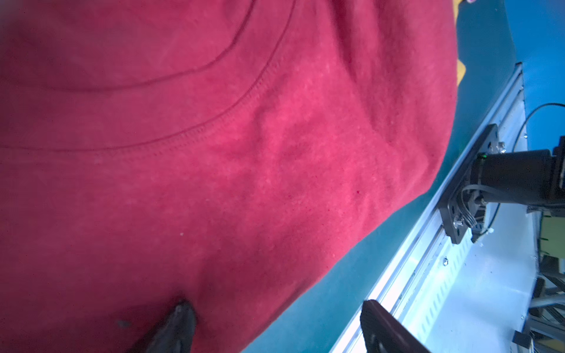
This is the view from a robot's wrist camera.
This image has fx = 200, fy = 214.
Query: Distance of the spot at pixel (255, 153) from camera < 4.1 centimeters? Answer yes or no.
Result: no
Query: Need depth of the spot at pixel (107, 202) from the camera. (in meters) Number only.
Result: 0.08
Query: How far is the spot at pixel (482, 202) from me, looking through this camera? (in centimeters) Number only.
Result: 27
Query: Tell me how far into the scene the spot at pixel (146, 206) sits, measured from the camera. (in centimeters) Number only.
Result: 8
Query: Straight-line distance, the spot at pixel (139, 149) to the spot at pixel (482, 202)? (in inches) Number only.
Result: 15
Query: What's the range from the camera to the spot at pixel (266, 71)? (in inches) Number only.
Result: 4
